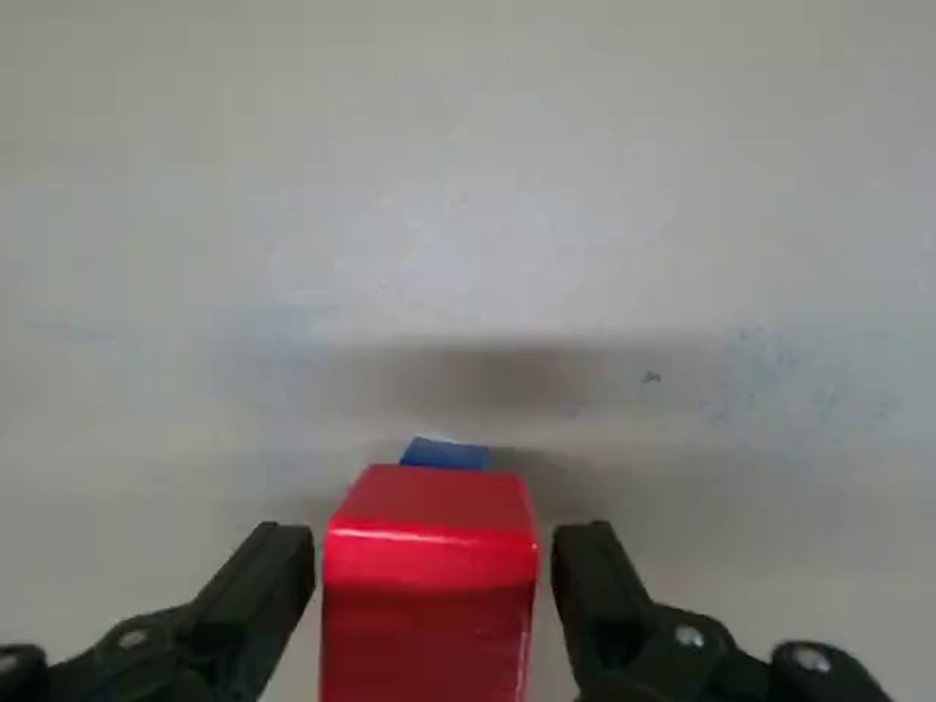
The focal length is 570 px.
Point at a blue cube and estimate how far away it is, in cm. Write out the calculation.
Position in the image: (446, 455)
Edges: (405, 450), (489, 461)
Apparent size = √((489 - 405)² + (461 - 450)²) = 85 px
Real size ≈ 3.3 cm
Distance from the camera = focal length × real size / apparent size = 570 × 3.3 / 85 = 22.1 cm
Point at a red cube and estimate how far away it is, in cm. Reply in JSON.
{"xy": [426, 587], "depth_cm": 12.3}
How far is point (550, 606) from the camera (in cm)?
23.4
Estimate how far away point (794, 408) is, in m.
0.226
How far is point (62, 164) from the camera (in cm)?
22.8
